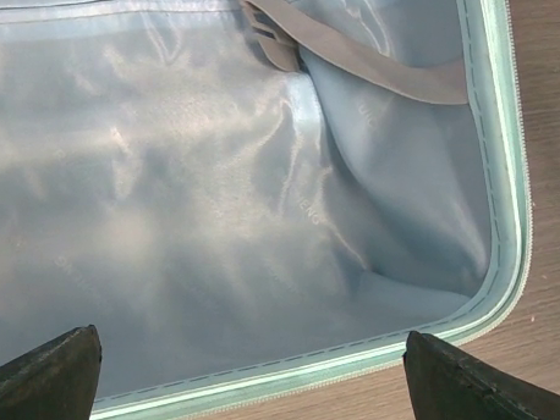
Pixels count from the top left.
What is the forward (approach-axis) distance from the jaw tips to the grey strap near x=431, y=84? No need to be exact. About 17 centimeters
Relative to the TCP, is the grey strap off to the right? Yes
